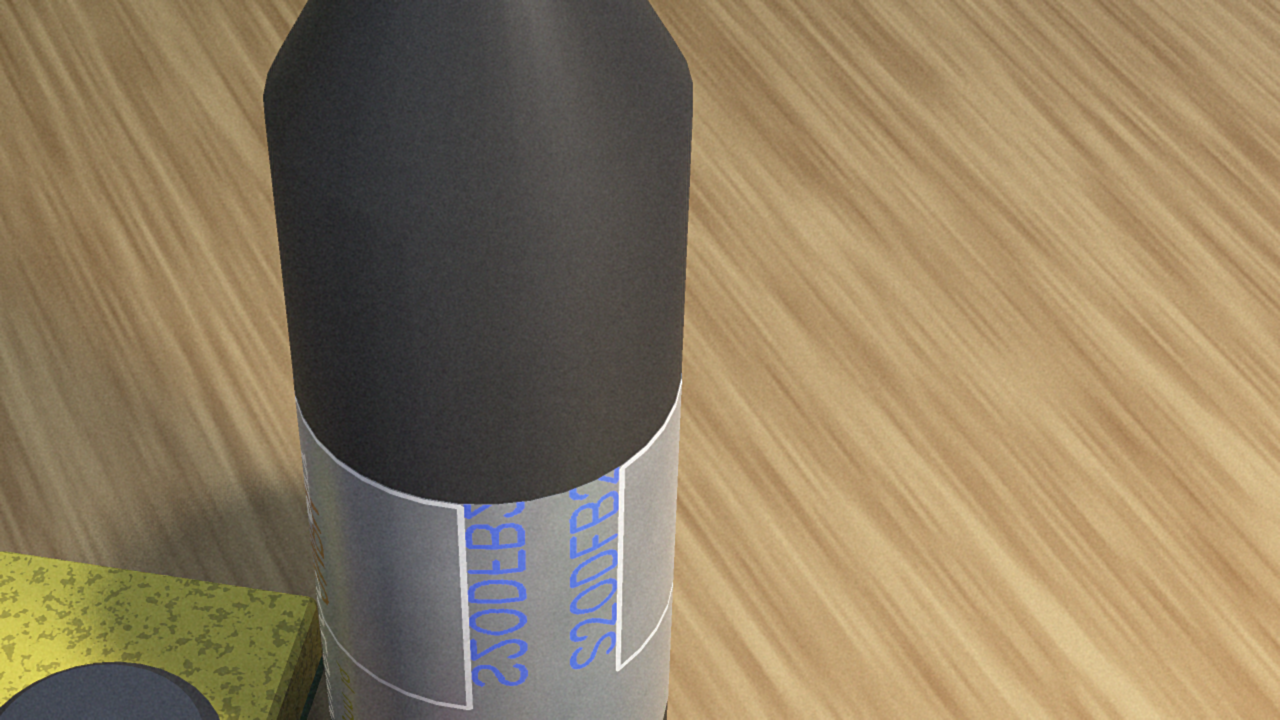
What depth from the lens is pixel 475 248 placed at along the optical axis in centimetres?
47.4

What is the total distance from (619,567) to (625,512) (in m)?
0.017

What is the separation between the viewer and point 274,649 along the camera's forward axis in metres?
0.654

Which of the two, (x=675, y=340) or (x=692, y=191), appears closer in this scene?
(x=675, y=340)

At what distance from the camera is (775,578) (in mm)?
716

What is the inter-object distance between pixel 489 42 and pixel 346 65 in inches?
1.18

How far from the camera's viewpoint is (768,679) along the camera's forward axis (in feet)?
2.260

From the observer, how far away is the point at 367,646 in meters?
0.573

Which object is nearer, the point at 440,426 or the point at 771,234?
the point at 440,426

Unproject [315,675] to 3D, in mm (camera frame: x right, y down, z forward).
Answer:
(-90, 87, 680)

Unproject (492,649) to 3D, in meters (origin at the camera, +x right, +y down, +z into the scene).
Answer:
(-0.034, 0.066, 0.558)

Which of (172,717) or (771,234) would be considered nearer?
(172,717)

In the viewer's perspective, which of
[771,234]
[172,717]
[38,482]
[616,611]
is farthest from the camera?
[771,234]

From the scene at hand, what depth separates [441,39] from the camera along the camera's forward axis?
461 millimetres

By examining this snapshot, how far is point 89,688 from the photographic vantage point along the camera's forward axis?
513mm

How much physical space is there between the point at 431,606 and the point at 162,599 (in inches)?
5.63

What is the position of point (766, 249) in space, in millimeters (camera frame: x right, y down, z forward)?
(42, -37, 821)

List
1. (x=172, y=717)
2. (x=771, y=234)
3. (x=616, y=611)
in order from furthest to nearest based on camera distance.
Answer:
(x=771, y=234) > (x=616, y=611) > (x=172, y=717)

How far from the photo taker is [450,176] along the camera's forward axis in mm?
468

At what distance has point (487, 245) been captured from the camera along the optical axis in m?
0.474

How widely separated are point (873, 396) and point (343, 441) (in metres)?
0.280

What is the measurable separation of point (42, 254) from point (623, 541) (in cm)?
33.3

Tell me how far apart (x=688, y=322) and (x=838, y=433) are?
67mm
